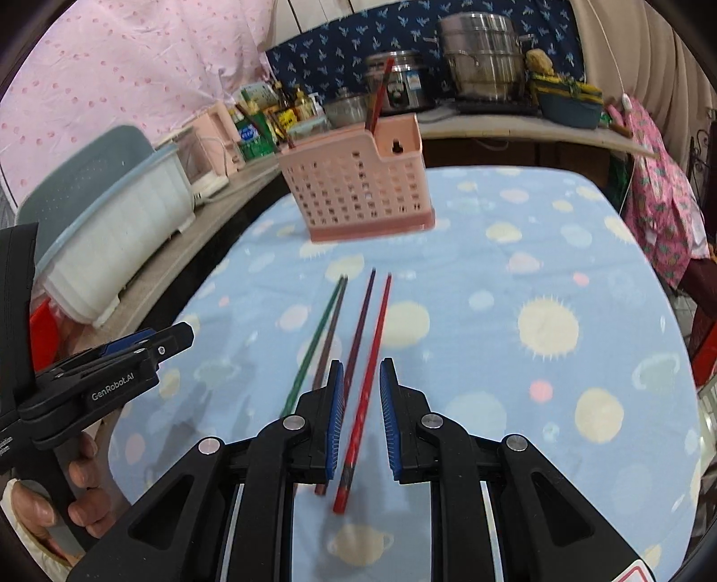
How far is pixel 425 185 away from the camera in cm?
31.8

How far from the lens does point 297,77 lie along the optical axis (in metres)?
1.01

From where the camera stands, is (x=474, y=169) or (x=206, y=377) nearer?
(x=206, y=377)

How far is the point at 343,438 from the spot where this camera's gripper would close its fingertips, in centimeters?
9.8

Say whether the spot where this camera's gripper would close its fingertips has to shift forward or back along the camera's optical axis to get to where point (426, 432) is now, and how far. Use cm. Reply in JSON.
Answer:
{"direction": "back", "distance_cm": 5.7}

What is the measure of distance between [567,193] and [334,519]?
0.51 m

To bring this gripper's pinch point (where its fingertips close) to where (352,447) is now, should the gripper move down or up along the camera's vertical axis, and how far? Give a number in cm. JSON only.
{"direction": "down", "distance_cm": 7.3}

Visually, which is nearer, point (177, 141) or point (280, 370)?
point (280, 370)

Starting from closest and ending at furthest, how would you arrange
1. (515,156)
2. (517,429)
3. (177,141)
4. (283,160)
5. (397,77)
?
(517,429), (283,160), (177,141), (515,156), (397,77)

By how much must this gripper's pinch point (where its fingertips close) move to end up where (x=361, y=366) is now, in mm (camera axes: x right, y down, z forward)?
(0, 21, 109)

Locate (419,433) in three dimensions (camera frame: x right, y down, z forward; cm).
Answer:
(1.7, 3.9, 7.4)

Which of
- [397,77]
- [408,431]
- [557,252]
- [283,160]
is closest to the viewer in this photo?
[408,431]

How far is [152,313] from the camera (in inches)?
15.25

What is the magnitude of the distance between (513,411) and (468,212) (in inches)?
10.92

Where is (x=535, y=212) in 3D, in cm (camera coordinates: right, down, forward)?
(24.4, -12.3, 31.7)

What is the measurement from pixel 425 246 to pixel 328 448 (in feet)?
0.96

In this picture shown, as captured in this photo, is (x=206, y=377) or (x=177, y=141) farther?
(x=177, y=141)

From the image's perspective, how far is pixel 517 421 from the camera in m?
0.16

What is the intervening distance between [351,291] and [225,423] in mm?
195

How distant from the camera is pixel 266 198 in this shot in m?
0.64

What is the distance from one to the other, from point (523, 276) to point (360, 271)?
0.606 ft

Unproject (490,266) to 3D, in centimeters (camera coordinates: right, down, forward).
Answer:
(13.9, -3.8, 27.4)

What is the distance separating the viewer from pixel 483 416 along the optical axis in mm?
176

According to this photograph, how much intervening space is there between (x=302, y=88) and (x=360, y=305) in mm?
1355

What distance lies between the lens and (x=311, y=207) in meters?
0.37

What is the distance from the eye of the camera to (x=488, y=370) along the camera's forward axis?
200 millimetres

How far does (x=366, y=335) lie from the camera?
0.26m
